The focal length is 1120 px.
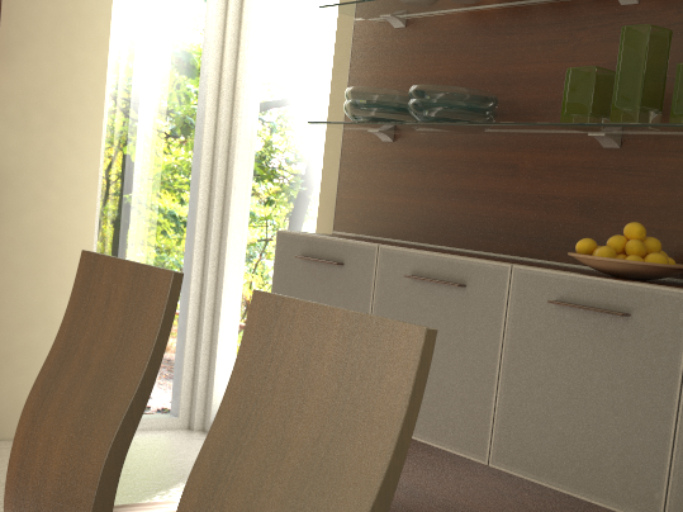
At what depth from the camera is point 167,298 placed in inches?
67.2

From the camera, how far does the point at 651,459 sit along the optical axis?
104 inches

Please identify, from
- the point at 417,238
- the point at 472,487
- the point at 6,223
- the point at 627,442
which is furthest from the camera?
the point at 6,223

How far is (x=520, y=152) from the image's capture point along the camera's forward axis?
3.57 m

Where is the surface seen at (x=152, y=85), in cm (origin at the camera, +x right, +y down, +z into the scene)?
(-85, -77, 521)

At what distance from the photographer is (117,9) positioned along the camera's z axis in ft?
16.7

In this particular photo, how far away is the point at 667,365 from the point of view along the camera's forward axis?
2618mm

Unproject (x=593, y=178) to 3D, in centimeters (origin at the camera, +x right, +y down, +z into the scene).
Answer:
(74, -23, 331)

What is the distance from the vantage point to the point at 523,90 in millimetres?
3574

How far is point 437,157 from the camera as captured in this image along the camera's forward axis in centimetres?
390

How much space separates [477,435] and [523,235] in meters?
0.72

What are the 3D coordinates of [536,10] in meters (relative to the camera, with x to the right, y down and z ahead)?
(0.61, -0.77, 3.55)

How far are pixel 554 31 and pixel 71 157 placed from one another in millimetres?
2311

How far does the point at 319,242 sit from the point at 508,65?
0.86 meters

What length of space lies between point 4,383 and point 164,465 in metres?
0.78

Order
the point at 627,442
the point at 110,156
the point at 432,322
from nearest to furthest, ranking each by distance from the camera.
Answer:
the point at 627,442 → the point at 432,322 → the point at 110,156

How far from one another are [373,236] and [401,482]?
2.98 ft

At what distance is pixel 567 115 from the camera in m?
3.13

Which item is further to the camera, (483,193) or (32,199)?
(32,199)

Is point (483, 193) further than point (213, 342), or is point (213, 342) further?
point (213, 342)

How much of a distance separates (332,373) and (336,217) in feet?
9.97

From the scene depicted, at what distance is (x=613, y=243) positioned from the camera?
289cm

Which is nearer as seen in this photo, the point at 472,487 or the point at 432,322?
the point at 432,322
